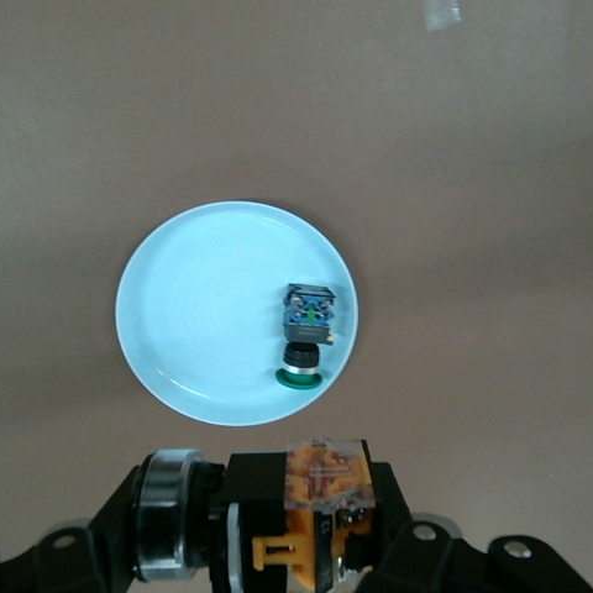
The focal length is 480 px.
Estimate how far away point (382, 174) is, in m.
0.363
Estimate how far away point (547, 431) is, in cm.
45.3
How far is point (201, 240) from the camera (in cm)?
36.3
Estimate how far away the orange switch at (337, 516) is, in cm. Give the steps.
Real span ~ 2.3 cm
Endpoints: (284, 495), (371, 530)
Span in pixels = sqrt((371 - 284)**2 + (530 - 495)**2) = 94 px
Depth = focal length * real span / span in pixels = 480 * 2.3 / 94 = 11.7 cm
